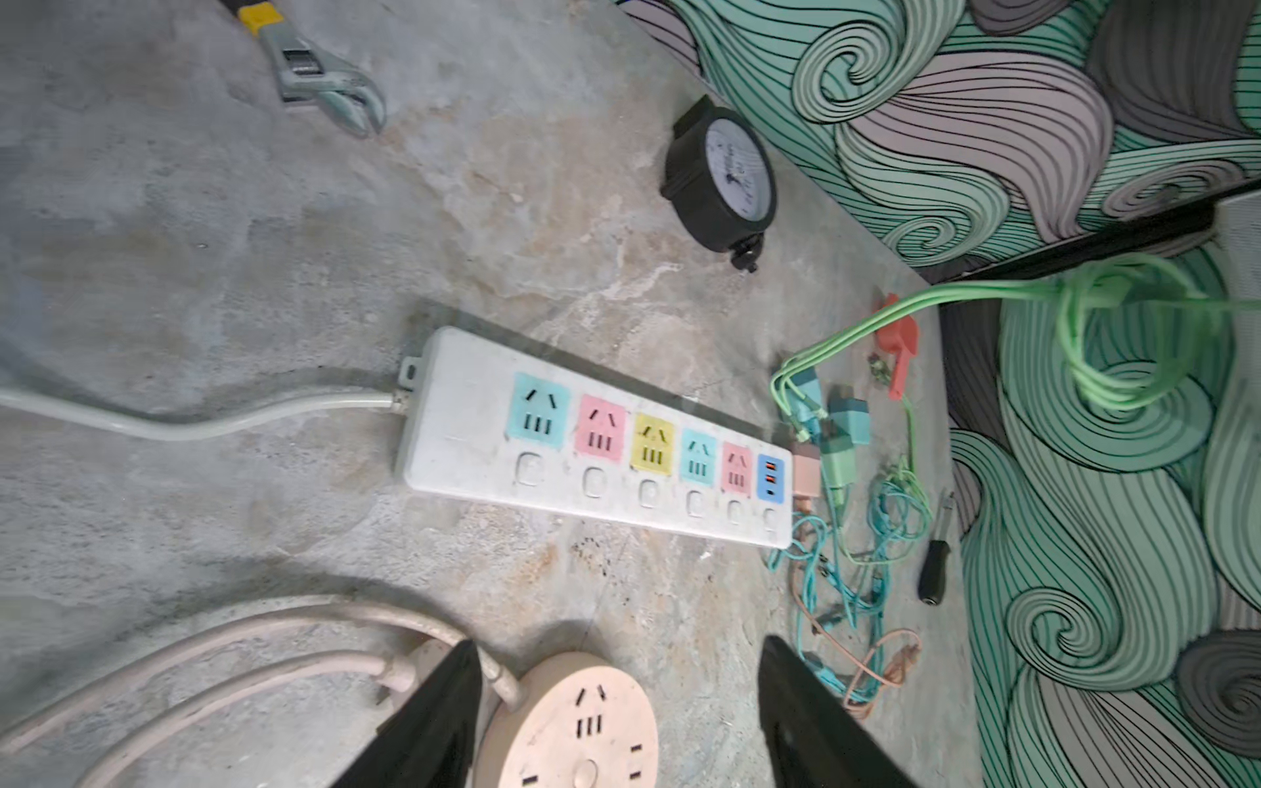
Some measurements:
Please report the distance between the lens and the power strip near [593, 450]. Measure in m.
About 0.26 m
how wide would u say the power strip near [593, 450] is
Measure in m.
About 0.08 m
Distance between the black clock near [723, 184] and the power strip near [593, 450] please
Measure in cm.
About 25 cm
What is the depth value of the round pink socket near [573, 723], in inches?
About 9 in
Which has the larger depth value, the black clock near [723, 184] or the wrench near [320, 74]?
The black clock
